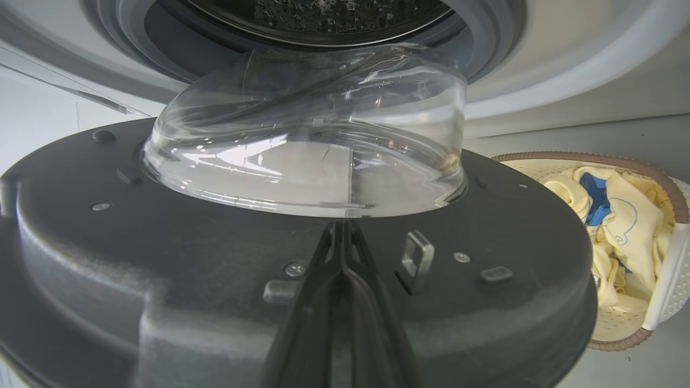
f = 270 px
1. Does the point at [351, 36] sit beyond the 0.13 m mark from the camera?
Yes
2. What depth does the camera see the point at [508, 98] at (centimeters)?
Roughly 30.5 cm from the viewpoint.
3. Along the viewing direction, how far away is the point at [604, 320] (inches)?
Roughly 13.1 in.
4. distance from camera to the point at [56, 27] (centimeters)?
Roughly 16.0 cm.
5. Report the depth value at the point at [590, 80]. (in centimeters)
20.5 cm, roughly.
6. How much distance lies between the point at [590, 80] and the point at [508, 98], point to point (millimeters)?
Just about 102 mm.
